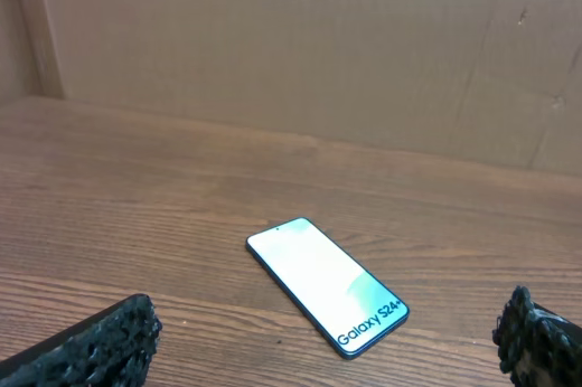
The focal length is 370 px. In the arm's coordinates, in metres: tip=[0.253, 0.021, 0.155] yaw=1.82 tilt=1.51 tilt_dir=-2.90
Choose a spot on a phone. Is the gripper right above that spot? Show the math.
Phone: at (354, 310)
Spot straight below the gripper: below the picture
Offset right in the picture ≈ 0.041 m
Offset up in the picture ≈ 0.143 m
Picture right, in the arm's axes = (cos(yaw), sin(yaw)) = (cos(1.82), sin(1.82)) = (-0.247, 0.969)
Picture up, in the arm's axes = (-sin(yaw), cos(yaw)) = (-0.969, -0.247)
Move = offset right × picture right + offset up × picture up = 0.041 × (-0.247, 0.969) + 0.143 × (-0.969, -0.247) = (-0.149, 0.004) m
Goal = tip + move = (0.253, 0.021) + (-0.149, 0.004) = (0.104, 0.025) m
Distance to move = √((-0.149)² + 0.004²) = 0.149 m
Lined up (within 0.02 m)? 0.149 ≥ 0.02, so no
